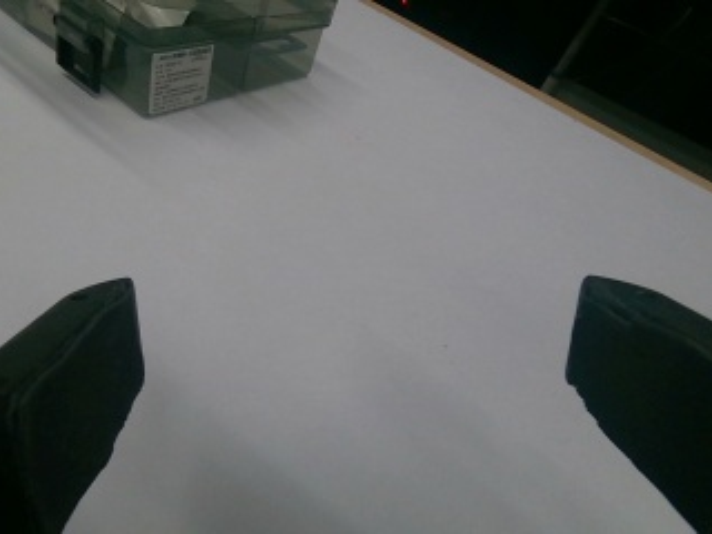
The camera sees pixel (537, 141) at a depth of 0.352m.
Weighing pixel (285, 463) against pixel (561, 452) for camera distance, the nearer is pixel (285, 463).
Seen from the camera, pixel (532, 165) lies at a depth of 0.320m.
As the crow flies, pixel (561, 452) to pixel (348, 170) is 0.152m.
In the real scene, pixel (532, 165) and pixel (537, 141) are separated by 0.043m, point to point.
The camera is separated from pixel (161, 245) by 0.167m.
Relative to the camera, pixel (348, 170) sits at a depth of 0.243m.
